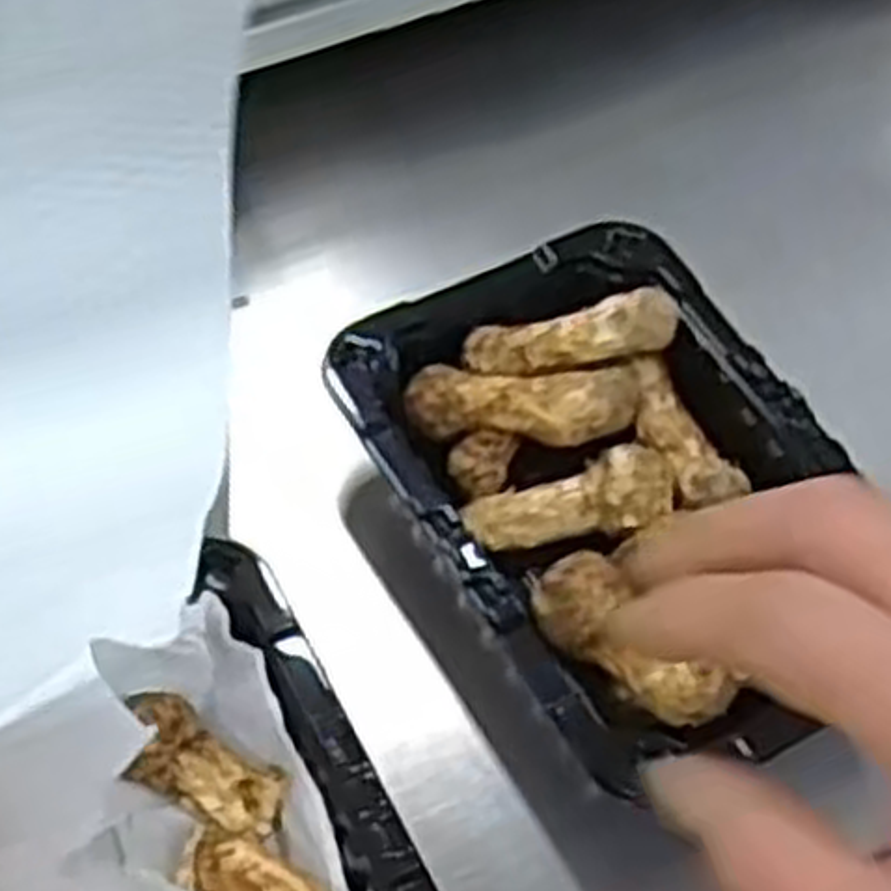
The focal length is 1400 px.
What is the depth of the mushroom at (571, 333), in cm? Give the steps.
Edge pixels: (463, 366), (680, 312)
Physical size ≈ 7.2 cm
Size in pixels = √((680 − 463)² + (366 − 312)²) = 224 px
Depth = focal length × physical size ÷ size in pixels = 1400 × 7.2 ÷ 224 = 45.0 cm
